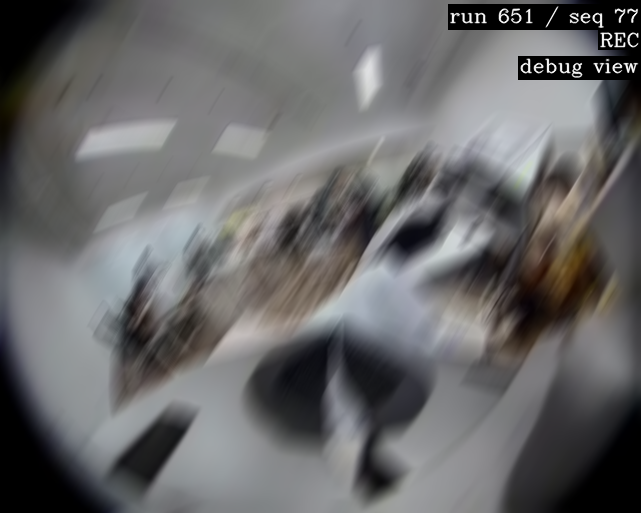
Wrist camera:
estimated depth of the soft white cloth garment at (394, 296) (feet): 0.3
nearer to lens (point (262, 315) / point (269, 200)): point (262, 315)
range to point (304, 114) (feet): 10.0
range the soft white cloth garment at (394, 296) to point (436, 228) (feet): 0.3
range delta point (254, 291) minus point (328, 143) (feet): -3.0
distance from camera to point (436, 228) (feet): 0.4
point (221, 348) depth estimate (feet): 1.8
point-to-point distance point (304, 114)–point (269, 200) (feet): 10.3
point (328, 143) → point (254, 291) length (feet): 12.9
